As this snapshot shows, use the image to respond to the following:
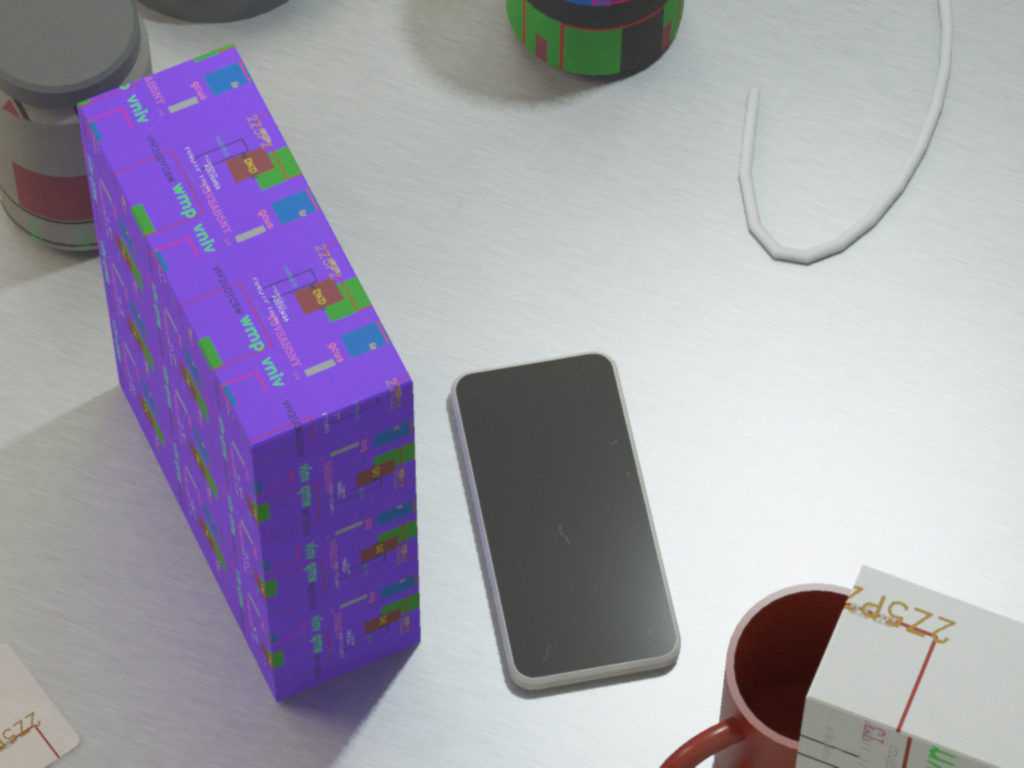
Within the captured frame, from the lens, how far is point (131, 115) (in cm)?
154.7

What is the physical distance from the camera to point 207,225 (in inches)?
60.02

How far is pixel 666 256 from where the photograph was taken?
1761 millimetres

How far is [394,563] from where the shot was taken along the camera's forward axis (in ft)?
5.270

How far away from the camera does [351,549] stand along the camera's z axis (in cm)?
158.1

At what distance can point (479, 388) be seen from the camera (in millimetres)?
1721

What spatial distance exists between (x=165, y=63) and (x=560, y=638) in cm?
31.7

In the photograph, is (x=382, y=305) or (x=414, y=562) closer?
(x=414, y=562)

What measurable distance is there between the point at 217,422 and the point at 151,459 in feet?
0.621

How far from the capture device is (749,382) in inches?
68.20

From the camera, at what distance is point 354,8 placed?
182.0 centimetres

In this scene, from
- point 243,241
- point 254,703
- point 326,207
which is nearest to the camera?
point 243,241

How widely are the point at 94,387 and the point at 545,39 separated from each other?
0.782ft

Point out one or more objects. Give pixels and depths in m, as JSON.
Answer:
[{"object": "box", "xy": [257, 370], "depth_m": 1.496}]

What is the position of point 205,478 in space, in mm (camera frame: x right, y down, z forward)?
(-114, 35, 1609)

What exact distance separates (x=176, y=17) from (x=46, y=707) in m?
0.322

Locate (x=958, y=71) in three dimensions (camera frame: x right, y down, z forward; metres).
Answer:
(0.187, -0.131, 1.806)

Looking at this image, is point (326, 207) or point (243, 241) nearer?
point (243, 241)
